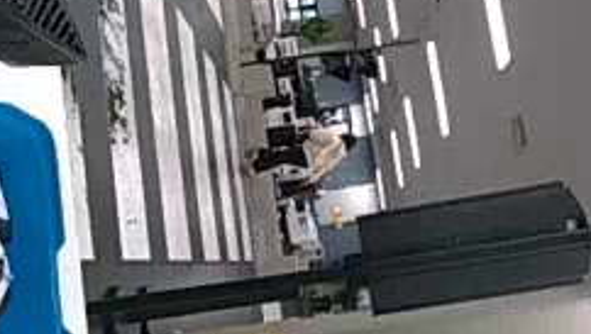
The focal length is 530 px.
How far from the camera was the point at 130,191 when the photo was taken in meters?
2.92

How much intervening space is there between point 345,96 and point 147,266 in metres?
5.18

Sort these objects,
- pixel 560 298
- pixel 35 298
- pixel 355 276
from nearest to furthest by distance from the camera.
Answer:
pixel 35 298 < pixel 355 276 < pixel 560 298

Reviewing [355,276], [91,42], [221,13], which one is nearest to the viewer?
[355,276]

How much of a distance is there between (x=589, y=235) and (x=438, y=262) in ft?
1.50

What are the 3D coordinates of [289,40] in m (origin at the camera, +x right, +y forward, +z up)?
(-0.093, 7.561, 1.750)

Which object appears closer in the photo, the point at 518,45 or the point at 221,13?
the point at 518,45

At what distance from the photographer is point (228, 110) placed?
653.3 cm

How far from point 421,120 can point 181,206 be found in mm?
4252

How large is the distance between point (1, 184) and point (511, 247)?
1.50 meters

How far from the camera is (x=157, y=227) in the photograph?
10.798 feet

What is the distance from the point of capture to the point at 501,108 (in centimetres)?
481.9

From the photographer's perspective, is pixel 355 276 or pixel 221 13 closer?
pixel 355 276

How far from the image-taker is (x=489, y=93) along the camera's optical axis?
5.12 meters

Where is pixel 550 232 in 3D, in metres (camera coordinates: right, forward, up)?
(0.807, 1.683, -0.211)

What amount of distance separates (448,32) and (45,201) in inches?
242.91

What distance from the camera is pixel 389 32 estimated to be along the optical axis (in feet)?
24.14

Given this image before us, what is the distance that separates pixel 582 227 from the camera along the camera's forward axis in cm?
168.2

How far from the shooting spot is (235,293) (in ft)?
5.53

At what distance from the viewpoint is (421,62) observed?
23.194ft

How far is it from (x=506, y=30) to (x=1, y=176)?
465.7 centimetres

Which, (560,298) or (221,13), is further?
(221,13)

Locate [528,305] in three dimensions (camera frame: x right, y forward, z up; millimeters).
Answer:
(1060, 2386, -636)
